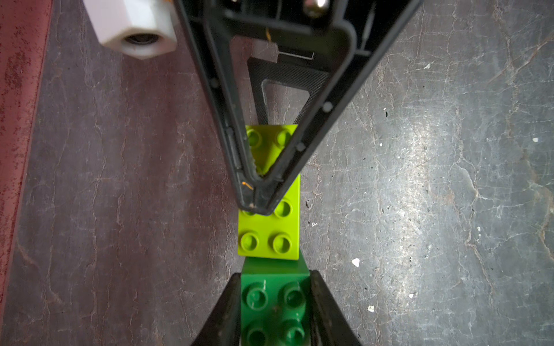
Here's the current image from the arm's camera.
Operator: From this vantage point, how far off is the dark-green brick near (274, 302) in centimeters? Answer in a sentence.
Robot: The dark-green brick near (274, 302) is at a depth of 8.5 cm.
Operator: How far is the top lime-green brick near (269, 233) from me, looking through this camera in centimeters? Answer in a sentence.
Robot: The depth of the top lime-green brick near (269, 233) is 9.7 cm.
Operator: Please report the distance between the lens and pixel (248, 243). Measure in centimeters. Answer in a sentence.
Robot: Pixel (248, 243) has a depth from the camera of 9.8 cm.
Operator: What's the camera depth reading for pixel (469, 58) in centimeters? Answer in a sentence.
Robot: Measured from the camera, pixel (469, 58) is 21.1 cm away.
Operator: I wonder if pixel (503, 253) is further away from the camera than pixel (92, 214). Return a boolean.
Robot: False
Operator: How much distance separates the camera from pixel (475, 82) in centimeters? Answer in a sentence.
Robot: Pixel (475, 82) is at a depth of 20.9 cm.
Operator: Tell me how far into the scene pixel (323, 111) sits, measured from the camera. Measure in centimeters. Answer in a sentence.
Robot: From the viewpoint of this photo, pixel (323, 111) is 6.1 cm away.
